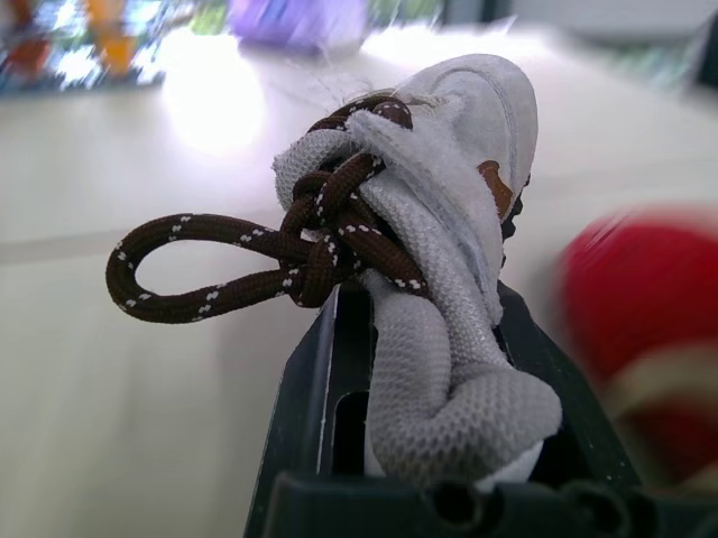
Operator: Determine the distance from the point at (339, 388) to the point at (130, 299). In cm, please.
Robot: Straight line: 3.9 centimetres.
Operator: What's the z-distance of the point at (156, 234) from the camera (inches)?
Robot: It's about 2.9 inches away.
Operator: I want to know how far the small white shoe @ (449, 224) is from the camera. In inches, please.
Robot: Its depth is about 2.7 inches.
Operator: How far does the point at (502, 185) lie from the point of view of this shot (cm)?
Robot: The depth is 10.4 centimetres.
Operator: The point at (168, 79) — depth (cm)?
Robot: About 43.0 centimetres from the camera.
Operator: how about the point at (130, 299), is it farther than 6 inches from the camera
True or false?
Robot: false
